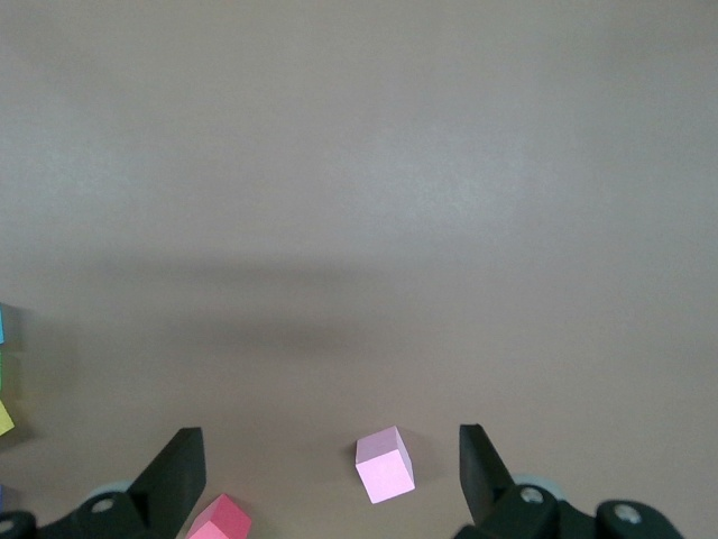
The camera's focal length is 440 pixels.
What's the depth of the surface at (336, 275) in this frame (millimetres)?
About 588 millimetres from the camera.

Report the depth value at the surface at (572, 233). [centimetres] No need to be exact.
It's about 58 centimetres away.

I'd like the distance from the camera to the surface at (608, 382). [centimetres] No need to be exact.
Roughly 60 centimetres.

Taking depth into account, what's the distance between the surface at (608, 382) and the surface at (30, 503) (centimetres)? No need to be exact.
Just about 85 centimetres.

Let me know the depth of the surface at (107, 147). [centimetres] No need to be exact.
Depth: 57 centimetres.

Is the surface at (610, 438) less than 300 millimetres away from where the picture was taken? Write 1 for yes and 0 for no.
0

